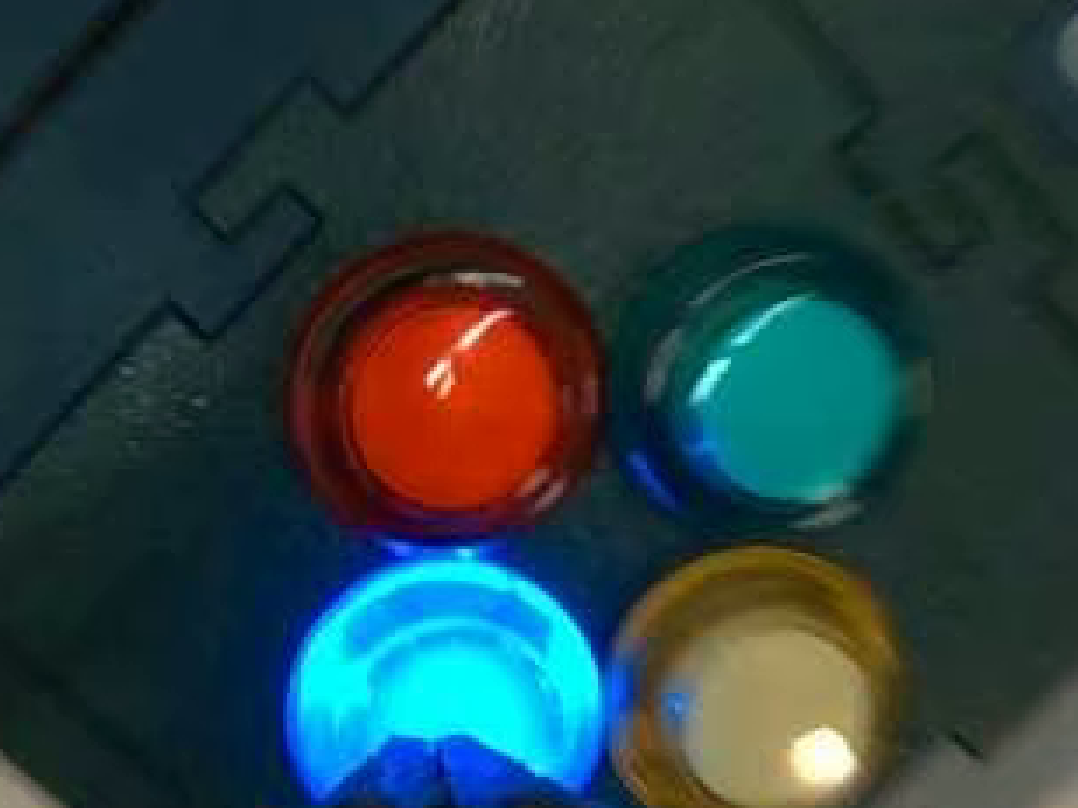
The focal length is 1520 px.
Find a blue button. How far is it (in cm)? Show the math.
Position in the image: (446, 683)
Edges: (293, 675), (598, 667)
Size in pixels = sqrt((598 - 293)^2 + (675 - 667)^2) = 305 px
Actual size: about 3.1 cm
Distance = focal length * actual size / size in pixels = 1520 * 3.1 / 305 = 15.4 cm
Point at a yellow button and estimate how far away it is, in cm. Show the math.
Position in the image: (757, 687)
Edges: (628, 684), (897, 703)
Size in pixels = sqrt((897 - 628)^2 + (703 - 684)^2) = 270 px
Actual size: about 2.8 cm
Distance = focal length * actual size / size in pixels = 1520 * 2.8 / 270 = 15.8 cm
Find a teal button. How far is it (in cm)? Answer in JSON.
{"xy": [771, 379], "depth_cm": 14.6}
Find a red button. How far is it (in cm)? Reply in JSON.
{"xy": [446, 386], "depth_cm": 14.4}
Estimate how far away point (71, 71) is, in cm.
14.3
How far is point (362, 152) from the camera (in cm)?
14.7
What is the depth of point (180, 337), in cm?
15.0
